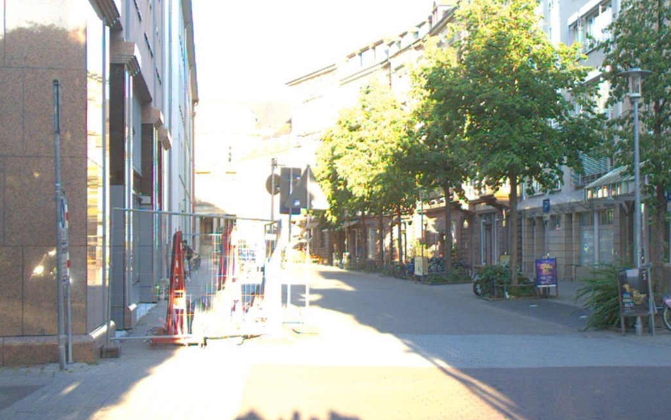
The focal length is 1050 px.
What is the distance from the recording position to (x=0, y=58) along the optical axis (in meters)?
14.3

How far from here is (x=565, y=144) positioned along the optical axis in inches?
1352

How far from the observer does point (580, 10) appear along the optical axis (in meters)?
45.4

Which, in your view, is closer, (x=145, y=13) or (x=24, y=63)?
(x=24, y=63)

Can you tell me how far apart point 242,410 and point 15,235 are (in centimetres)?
545

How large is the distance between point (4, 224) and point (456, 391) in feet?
21.6

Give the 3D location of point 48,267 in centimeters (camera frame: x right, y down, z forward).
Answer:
(-391, 74, 1434)

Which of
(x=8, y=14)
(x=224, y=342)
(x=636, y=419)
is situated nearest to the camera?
(x=636, y=419)

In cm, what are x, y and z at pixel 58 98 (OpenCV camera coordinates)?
(-377, -143, 1429)

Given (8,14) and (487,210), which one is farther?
(487,210)

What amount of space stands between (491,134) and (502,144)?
55 cm

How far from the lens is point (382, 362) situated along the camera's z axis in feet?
48.1

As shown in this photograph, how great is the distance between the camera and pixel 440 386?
12020mm

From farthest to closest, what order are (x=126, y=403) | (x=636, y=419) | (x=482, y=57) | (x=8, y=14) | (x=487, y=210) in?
(x=487, y=210)
(x=482, y=57)
(x=8, y=14)
(x=126, y=403)
(x=636, y=419)

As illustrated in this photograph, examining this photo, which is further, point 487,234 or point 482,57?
point 487,234

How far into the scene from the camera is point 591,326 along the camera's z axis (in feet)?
73.3

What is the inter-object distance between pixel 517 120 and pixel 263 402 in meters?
25.7

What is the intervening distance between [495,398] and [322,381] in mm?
2263

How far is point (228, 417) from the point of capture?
32.8 feet

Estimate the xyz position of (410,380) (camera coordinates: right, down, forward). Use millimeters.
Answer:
(903, 1939, 12524)

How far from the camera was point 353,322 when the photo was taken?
22.8 m

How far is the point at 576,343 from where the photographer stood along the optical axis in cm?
1825

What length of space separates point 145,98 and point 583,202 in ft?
71.1
